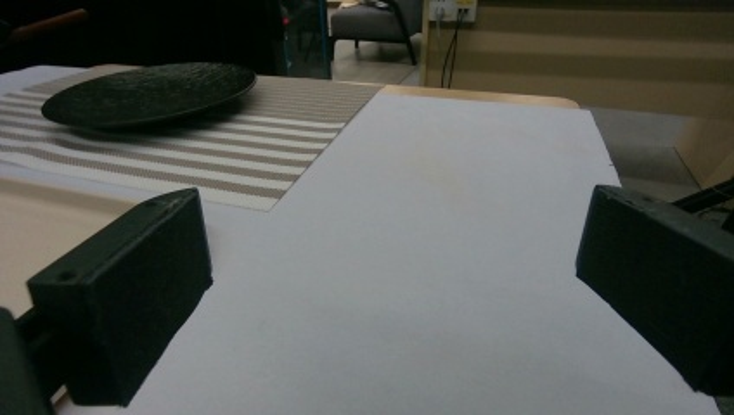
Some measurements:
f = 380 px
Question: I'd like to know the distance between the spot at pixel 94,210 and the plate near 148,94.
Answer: 24.4 cm.

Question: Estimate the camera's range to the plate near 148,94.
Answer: 43.2 cm.

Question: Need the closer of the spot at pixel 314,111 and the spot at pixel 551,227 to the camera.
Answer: The spot at pixel 551,227.

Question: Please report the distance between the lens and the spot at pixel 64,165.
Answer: 30.8 cm.

